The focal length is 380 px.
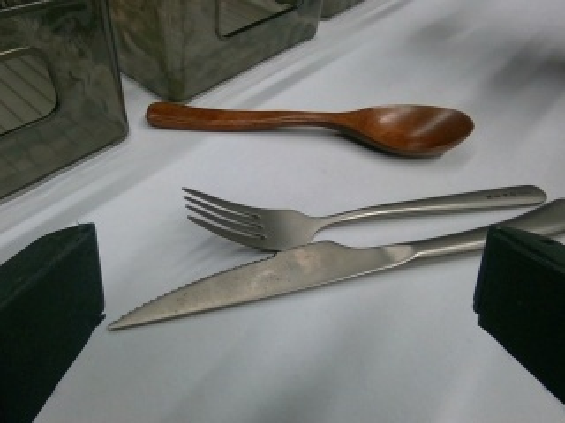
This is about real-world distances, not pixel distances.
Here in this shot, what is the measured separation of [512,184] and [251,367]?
17.9 centimetres

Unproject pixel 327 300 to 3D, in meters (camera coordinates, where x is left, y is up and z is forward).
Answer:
(-0.018, -0.037, 0.159)

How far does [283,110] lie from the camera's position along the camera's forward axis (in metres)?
0.242

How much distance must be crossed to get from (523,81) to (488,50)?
0.047 m

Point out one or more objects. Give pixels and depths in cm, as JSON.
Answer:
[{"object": "knife", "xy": [322, 268], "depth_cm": 16.6}]

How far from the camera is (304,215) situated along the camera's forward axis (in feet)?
0.610

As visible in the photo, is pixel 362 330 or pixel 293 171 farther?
pixel 293 171

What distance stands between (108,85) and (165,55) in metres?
0.042

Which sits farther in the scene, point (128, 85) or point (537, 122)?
point (537, 122)

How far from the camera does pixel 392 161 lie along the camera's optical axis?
223 mm

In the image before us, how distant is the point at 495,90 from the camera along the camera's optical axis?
290 mm

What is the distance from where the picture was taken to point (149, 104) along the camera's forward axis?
0.746ft

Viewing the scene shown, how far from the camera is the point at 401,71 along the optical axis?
292 mm

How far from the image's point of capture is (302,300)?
0.516 ft

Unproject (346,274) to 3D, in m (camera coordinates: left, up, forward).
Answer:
(-0.027, -0.027, 0.165)

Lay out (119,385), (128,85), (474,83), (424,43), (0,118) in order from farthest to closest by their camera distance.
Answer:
(424,43), (474,83), (128,85), (0,118), (119,385)

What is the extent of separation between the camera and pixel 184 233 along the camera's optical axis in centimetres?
17.2

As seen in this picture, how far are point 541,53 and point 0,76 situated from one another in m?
0.410
